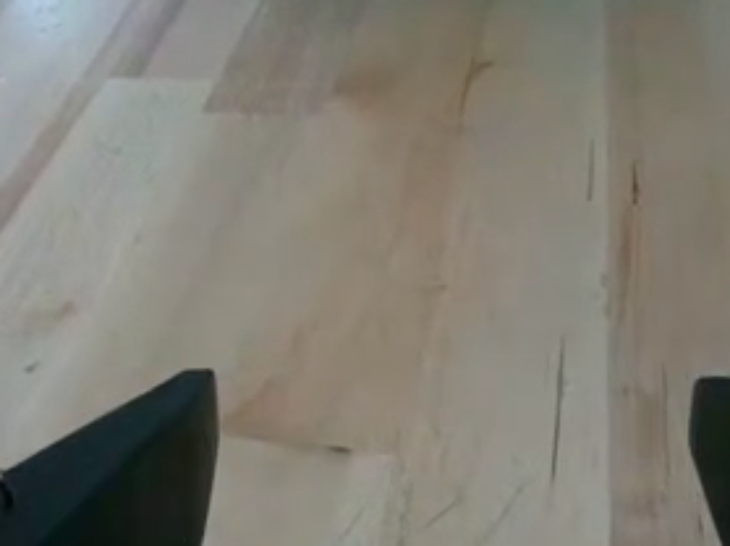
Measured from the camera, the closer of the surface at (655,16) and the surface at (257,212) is the surface at (257,212).
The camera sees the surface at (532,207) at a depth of 23.7 cm.
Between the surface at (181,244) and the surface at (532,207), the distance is 10.0 cm.
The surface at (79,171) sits 27.2 cm from the camera.
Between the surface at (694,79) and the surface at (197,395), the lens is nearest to the surface at (197,395).
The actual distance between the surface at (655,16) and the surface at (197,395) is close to 25.4 cm.
